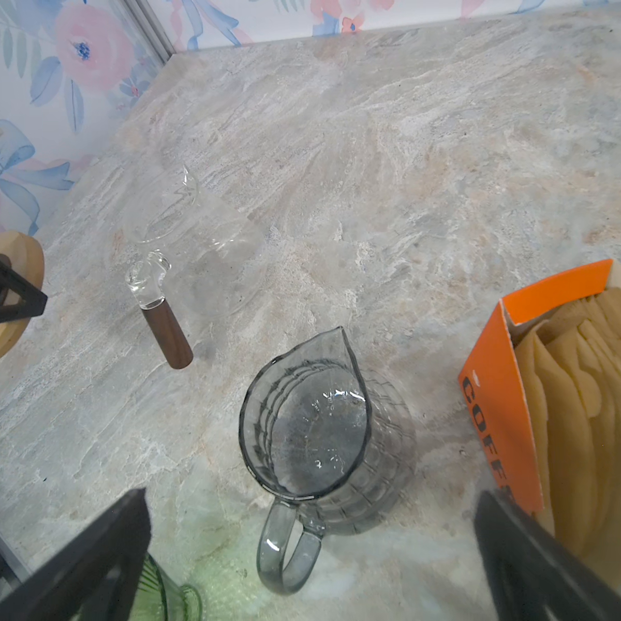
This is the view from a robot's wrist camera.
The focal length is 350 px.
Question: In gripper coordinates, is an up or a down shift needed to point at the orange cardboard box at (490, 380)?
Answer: down

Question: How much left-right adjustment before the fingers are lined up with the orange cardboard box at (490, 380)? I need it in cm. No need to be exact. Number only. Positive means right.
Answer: +10

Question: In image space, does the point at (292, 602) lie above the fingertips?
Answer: no

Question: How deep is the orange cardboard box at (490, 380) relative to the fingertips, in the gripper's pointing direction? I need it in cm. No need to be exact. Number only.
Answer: 9

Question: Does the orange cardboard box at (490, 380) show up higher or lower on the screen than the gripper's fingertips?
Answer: higher

